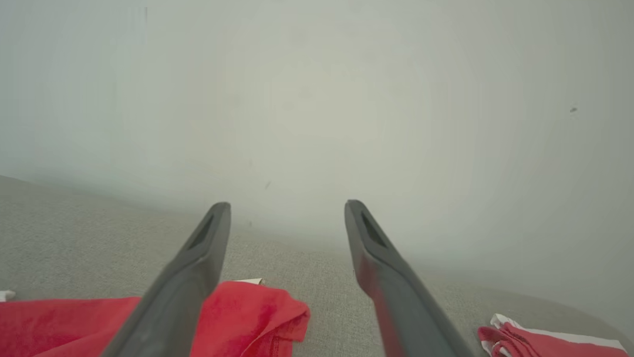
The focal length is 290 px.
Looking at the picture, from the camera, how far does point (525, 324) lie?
0.324 metres

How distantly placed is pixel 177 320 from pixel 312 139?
38.4cm

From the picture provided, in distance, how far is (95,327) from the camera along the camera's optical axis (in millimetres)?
212

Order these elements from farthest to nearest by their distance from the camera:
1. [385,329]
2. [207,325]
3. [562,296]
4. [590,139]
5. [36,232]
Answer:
1. [562,296]
2. [590,139]
3. [36,232]
4. [207,325]
5. [385,329]

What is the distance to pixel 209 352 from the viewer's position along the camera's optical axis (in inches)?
8.03

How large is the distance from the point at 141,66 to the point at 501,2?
0.483 metres

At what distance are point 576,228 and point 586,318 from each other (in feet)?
0.441

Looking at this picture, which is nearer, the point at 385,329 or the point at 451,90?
the point at 385,329

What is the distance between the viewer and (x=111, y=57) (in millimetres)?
418

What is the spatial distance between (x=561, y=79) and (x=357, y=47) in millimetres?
248

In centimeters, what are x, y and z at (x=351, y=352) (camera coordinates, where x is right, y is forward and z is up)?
(3.1, 25.4, -15.3)

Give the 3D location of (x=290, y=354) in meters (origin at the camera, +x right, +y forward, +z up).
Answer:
(-0.022, 0.240, -0.148)

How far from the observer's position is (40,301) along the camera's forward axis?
20.6 centimetres

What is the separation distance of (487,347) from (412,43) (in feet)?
1.115

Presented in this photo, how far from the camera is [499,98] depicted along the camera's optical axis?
1.234 feet

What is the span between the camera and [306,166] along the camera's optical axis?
45.8cm

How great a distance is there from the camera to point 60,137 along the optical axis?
1.643ft

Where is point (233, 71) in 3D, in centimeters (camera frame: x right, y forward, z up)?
(-11.8, 40.4, 15.3)

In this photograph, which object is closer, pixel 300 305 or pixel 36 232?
pixel 300 305

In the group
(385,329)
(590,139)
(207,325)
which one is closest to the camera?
(385,329)

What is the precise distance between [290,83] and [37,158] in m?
0.553

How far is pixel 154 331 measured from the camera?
0.190 feet
